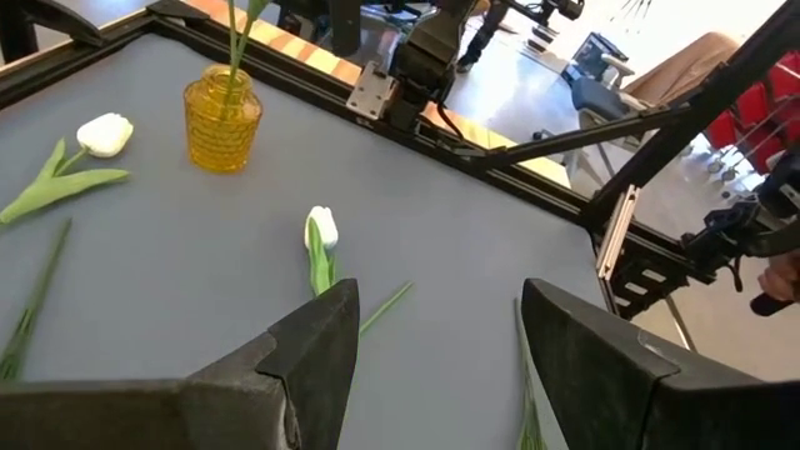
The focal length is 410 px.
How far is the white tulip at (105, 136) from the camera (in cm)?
37.1
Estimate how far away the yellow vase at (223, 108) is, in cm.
41.4
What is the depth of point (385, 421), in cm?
33.2
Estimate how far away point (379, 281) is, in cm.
42.8
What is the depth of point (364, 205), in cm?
49.8
